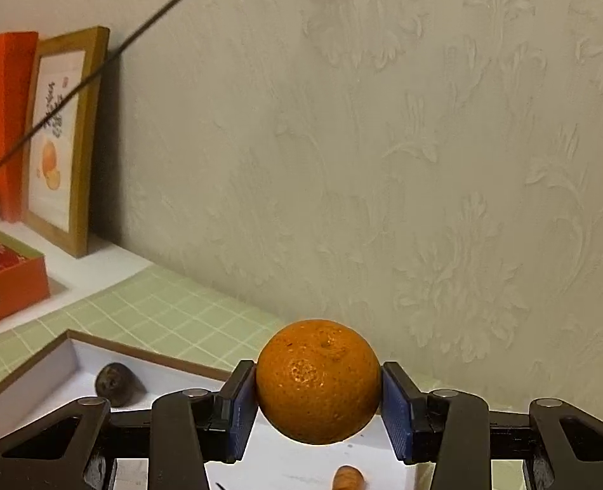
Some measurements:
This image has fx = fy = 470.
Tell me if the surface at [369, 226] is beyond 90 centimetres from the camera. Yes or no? No.
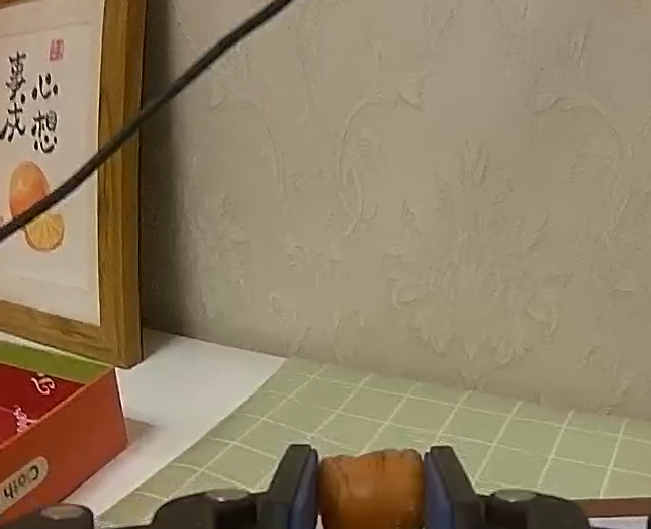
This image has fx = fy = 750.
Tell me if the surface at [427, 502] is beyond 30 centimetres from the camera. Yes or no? No.
